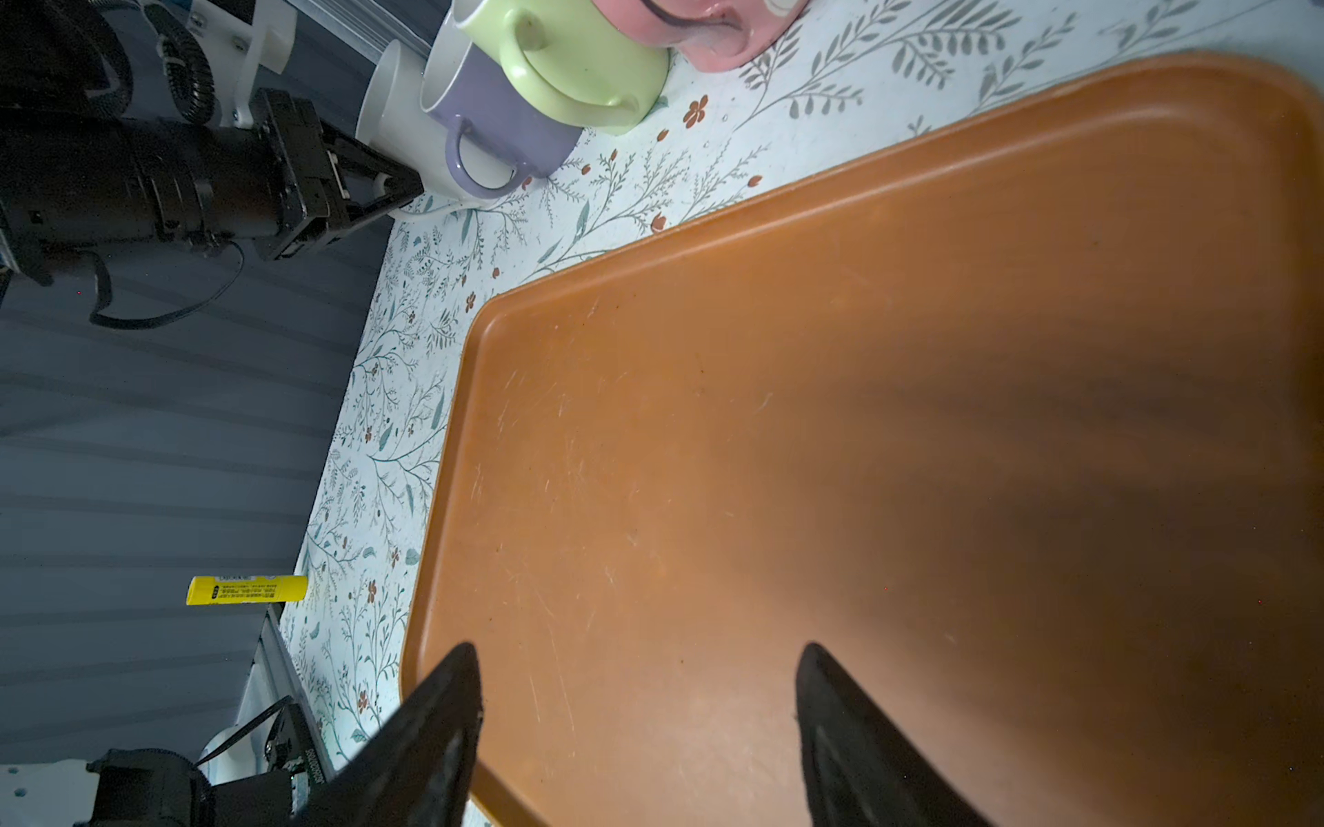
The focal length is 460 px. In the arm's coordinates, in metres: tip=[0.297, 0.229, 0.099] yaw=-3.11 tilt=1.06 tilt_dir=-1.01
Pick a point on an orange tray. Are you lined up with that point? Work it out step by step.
Orange tray: pixel (917, 417)
Where the gripper would land if it went straight down: (802, 641)
Error right in the image ≈ 0.047 m
Error up in the image ≈ 0.062 m
Image right, in the arm's axes = (cos(yaw), sin(yaw)) = (cos(-3.11), sin(-3.11)) = (-1.000, -0.032)
Image up, in the arm's axes = (-sin(yaw), cos(yaw)) = (0.032, -1.000)
Move = error right × image right + error up × image up = 0.047 × (-1.000, -0.032) + 0.062 × (0.032, -1.000) = (-0.045, -0.064) m
Goal = tip + move = (0.297, 0.229) + (-0.045, -0.064) = (0.252, 0.165) m
Distance to move = √((-0.045)² + (-0.064)²) = 0.078 m
Lined up (within 0.02 m)? 0.078 ≥ 0.02, so no
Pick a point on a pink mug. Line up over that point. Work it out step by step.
Pink mug: pixel (719, 32)
Where the gripper would land if it went straight down: (802, 641)
Error right in the image ≈ 0.012 m (measured parallel to the ground, though from here the point appears left of the landing spot)
Error up in the image ≈ 0.229 m
Image right, in the arm's axes = (cos(yaw), sin(yaw)) = (cos(-3.11), sin(-3.11)) = (-1.000, -0.032)
Image up, in the arm's axes = (-sin(yaw), cos(yaw)) = (0.032, -1.000)
Move = error right × image right + error up × image up = 0.012 × (-1.000, -0.032) + 0.229 × (0.032, -1.000) = (-0.005, -0.229) m
Goal = tip + move = (0.297, 0.229) + (-0.005, -0.229) = (0.292, 0.000) m
Distance to move = √((-0.005)² + (-0.229)²) = 0.229 m
Lined up to begin with (within 0.02 m)? 0.229 ≥ 0.02, so no
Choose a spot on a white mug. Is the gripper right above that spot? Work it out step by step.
White mug: pixel (397, 127)
Where the gripper would land if it went straight down: (802, 641)
Error right in the image ≈ -0.208 m
Error up in the image ≈ 0.301 m
Image right, in the arm's axes = (cos(yaw), sin(yaw)) = (cos(-3.11), sin(-3.11)) = (-1.000, -0.032)
Image up, in the arm's axes = (-sin(yaw), cos(yaw)) = (0.032, -1.000)
Move = error right × image right + error up × image up = -0.208 × (-1.000, -0.032) + 0.301 × (0.032, -1.000) = (0.218, -0.294) m
Goal = tip + move = (0.297, 0.229) + (0.218, -0.294) = (0.515, -0.065) m
Distance to move = √(0.218² + (-0.294)²) = 0.366 m
Lined up (within 0.02 m)? 0.366 ≥ 0.02, so no
